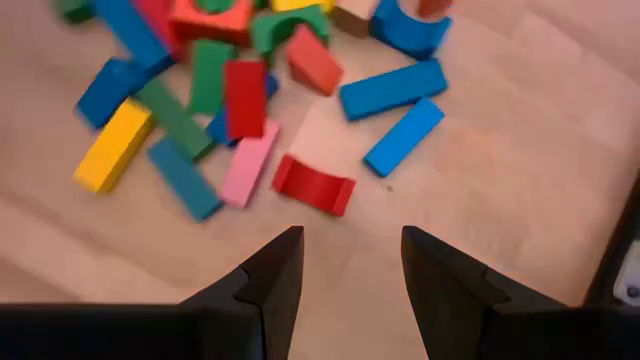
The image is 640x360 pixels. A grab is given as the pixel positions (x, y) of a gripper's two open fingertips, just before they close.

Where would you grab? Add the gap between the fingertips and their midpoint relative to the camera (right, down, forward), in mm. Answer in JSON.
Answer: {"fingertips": [[300, 215], [324, 158]], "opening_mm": 51, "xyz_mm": [-8, 4, 271]}

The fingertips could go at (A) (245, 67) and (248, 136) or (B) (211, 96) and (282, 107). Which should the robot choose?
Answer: B

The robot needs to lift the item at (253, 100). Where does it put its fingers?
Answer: [[215, 99], [280, 103]]

